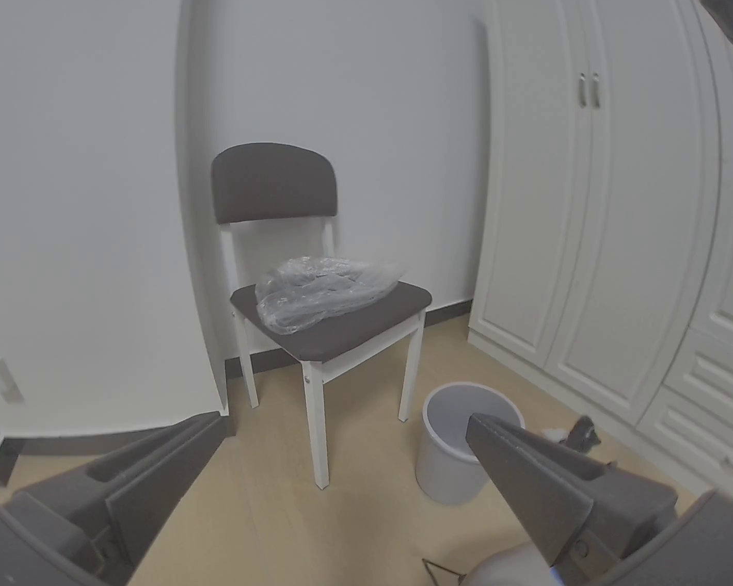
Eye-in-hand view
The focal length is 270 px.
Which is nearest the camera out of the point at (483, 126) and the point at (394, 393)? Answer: The point at (394, 393)
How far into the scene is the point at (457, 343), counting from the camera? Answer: 49.3 inches
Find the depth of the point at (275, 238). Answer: 33.5 inches
